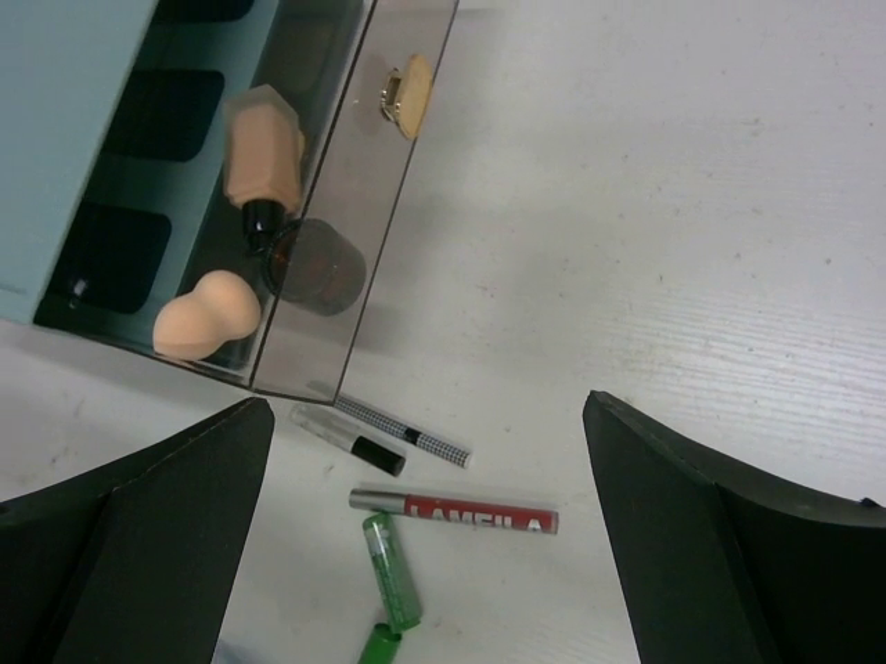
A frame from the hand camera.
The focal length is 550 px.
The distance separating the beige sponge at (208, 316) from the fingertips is 0.179 meters.
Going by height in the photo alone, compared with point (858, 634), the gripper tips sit higher.
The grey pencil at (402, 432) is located 0.211 meters from the end effector's fingertips.
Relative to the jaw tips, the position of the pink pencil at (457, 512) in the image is lower.
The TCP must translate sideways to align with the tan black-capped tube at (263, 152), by 0.095 meters to the left.
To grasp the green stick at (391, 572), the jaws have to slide left.
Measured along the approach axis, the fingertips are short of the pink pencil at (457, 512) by 0.048 meters.
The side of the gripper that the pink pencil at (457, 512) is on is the right.
